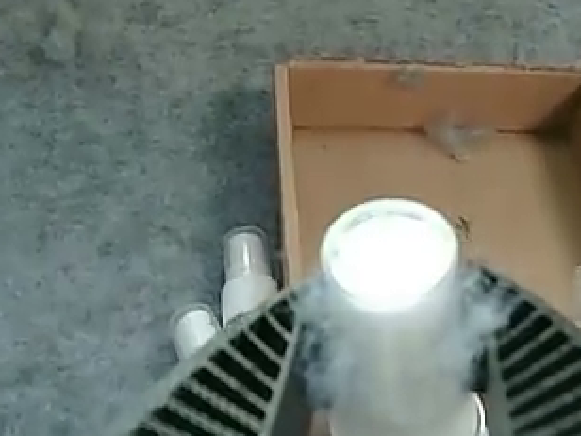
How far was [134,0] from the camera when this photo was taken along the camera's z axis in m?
0.50

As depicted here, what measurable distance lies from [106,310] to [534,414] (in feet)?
1.03

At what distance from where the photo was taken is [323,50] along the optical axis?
0.48 m

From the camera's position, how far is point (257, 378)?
0.11 meters

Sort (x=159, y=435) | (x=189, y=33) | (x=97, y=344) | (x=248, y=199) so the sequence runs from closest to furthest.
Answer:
1. (x=159, y=435)
2. (x=97, y=344)
3. (x=248, y=199)
4. (x=189, y=33)

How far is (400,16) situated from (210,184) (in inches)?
6.65

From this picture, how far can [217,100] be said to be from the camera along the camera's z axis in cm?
45.8

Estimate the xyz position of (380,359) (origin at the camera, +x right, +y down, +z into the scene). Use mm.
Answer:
(12, 19, 113)

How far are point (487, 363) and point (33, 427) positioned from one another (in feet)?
0.94

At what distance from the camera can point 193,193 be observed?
424 millimetres

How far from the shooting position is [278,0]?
1.654 ft

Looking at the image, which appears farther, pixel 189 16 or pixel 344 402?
pixel 189 16

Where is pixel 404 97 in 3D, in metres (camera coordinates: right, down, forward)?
(0.061, -0.065, 0.450)

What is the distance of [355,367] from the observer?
0.12 m

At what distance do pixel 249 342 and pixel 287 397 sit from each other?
0.41 inches

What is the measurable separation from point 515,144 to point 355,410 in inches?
14.47

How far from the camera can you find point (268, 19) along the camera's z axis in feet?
1.62

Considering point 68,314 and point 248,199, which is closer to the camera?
point 68,314

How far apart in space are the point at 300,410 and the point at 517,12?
1.483ft

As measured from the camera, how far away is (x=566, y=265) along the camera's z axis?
41.8 cm

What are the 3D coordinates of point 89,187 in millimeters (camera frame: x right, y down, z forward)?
(-95, -15, 423)

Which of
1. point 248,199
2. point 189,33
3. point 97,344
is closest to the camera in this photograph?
point 97,344

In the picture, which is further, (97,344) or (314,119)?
(314,119)
